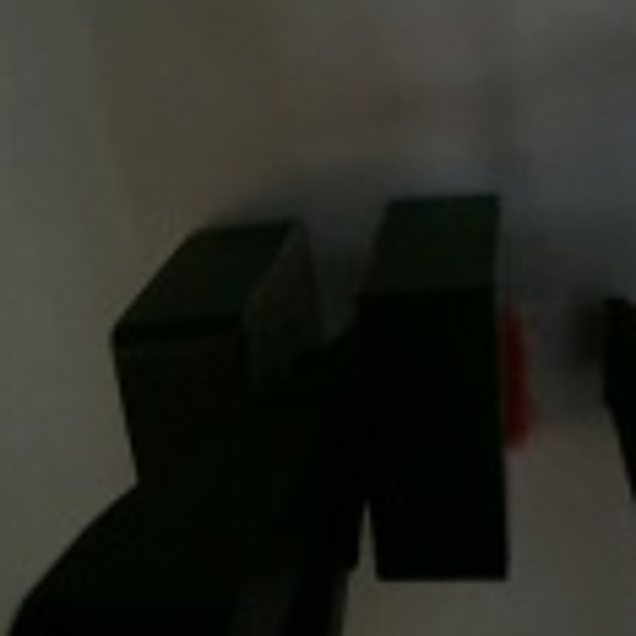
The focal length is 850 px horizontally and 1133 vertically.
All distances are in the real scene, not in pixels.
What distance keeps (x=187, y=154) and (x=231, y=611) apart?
93 millimetres

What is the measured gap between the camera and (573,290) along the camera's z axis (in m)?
0.149

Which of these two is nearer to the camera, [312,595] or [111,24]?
[312,595]

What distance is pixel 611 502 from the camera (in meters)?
0.158

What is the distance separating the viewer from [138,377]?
0.126 meters

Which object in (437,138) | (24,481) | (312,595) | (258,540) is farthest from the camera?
(24,481)

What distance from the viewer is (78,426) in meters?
0.179

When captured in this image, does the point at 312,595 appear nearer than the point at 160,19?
Yes

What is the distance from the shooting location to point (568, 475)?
0.520ft

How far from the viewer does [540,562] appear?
165mm

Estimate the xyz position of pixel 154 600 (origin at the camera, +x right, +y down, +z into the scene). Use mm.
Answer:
(-14, 18, 78)

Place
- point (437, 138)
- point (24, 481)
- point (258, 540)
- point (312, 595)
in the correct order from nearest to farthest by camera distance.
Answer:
point (258, 540), point (312, 595), point (437, 138), point (24, 481)

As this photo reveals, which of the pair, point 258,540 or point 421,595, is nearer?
point 258,540

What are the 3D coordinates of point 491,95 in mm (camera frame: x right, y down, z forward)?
(30, -29, 145)

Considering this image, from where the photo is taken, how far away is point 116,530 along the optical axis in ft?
0.294

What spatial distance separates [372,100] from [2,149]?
7.1 centimetres

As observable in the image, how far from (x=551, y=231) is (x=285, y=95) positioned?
0.167 ft

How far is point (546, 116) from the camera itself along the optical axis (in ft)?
0.475

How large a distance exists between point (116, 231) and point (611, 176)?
0.300 feet

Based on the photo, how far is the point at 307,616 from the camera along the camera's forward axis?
0.112 m

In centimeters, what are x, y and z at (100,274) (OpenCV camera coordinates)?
(-4.0, -0.6, 16.9)
